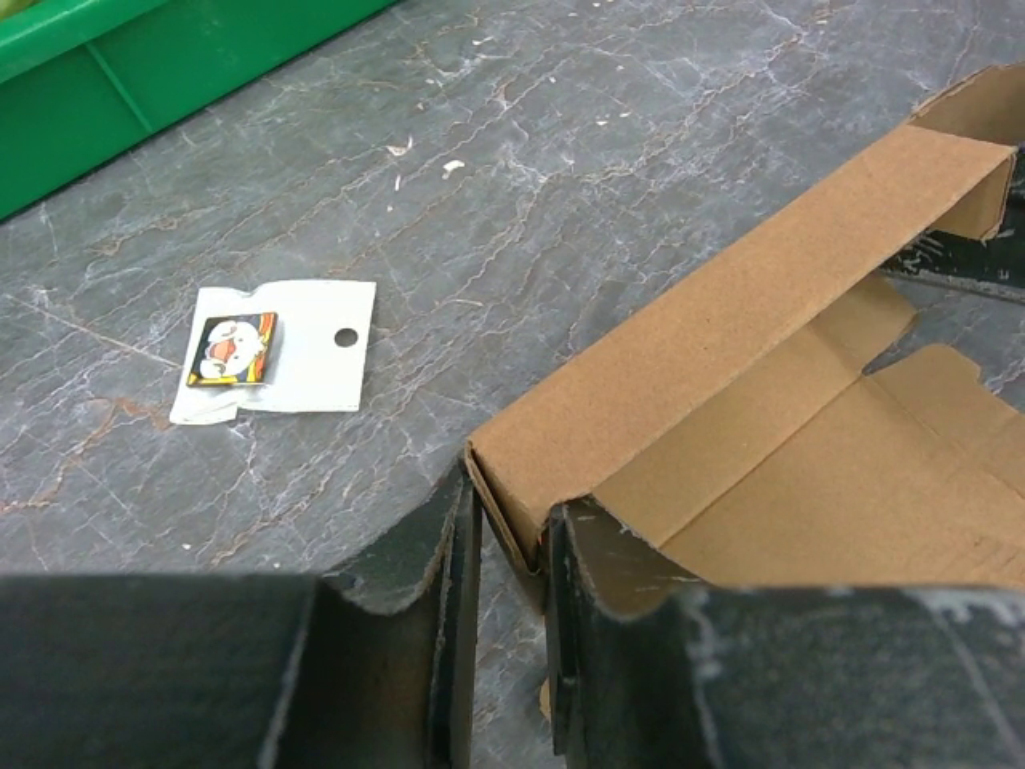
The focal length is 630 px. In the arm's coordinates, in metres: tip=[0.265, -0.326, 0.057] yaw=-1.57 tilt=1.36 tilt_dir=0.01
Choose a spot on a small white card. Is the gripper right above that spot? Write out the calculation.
Small white card: pixel (311, 364)
Where the gripper would land: (512, 468)
Error right in the picture ≈ -0.068 m
Error up in the picture ≈ 0.050 m
Picture right, in the arm's axes = (cos(yaw), sin(yaw)) = (cos(-1.57), sin(-1.57)) = (0.001, -1.000)
Picture up, in the arm's axes = (-sin(yaw), cos(yaw)) = (1.000, 0.001)
Move = error right · picture right + error up · picture up = -0.068 · (0.001, -1.000) + 0.050 · (1.000, 0.001) = (0.050, 0.068) m
Target = tip + move = (0.265, -0.326) + (0.050, 0.068) = (0.315, -0.258) m
Length of the move = √(0.050² + 0.068²) = 0.084 m
Lined up (within 0.02 m)? 0.084 ≥ 0.02, so no
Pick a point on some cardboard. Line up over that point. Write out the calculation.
Cardboard: pixel (724, 423)
Where the gripper would land: (512, 468)
Error right in the picture ≈ 0.064 m
Error up in the picture ≈ 0.029 m
Picture right, in the arm's axes = (cos(yaw), sin(yaw)) = (cos(-1.57), sin(-1.57)) = (0.001, -1.000)
Picture up, in the arm's axes = (-sin(yaw), cos(yaw)) = (1.000, 0.001)
Move = error right · picture right + error up · picture up = 0.064 · (0.001, -1.000) + 0.029 · (1.000, 0.001) = (0.029, -0.064) m
Target = tip + move = (0.265, -0.326) + (0.029, -0.064) = (0.294, -0.390) m
Length of the move = √(0.029² + (-0.064)²) = 0.070 m
Lined up before moving (within 0.02 m)? 0.070 ≥ 0.02, so no
